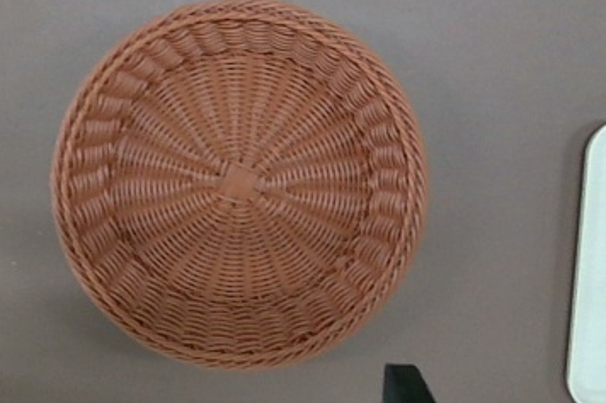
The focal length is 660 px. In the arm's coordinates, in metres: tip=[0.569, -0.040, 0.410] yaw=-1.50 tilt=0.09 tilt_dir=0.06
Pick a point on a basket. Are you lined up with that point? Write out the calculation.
Basket: pixel (240, 181)
Going straight down, the gripper lands at: (225, 190)
Offset right in the picture ≈ 0.013 m
Offset up in the picture ≈ 0.008 m
Picture right, in the arm's axes = (cos(yaw), sin(yaw)) = (cos(-1.50), sin(-1.50)) = (0.071, -0.997)
Picture up, in the arm's axes = (-sin(yaw), cos(yaw)) = (0.997, 0.071)
Move = offset right · picture right + offset up · picture up = 0.013 · (0.071, -0.997) + 0.008 · (0.997, 0.071) = (0.009, -0.012) m
New position = tip + move = (0.569, -0.040) + (0.009, -0.012) = (0.578, -0.052) m
Length of the move = √(0.009² + (-0.012)²) = 0.015 m
Lined up (within 0.02 m)? 0.015 < 0.02, so yes
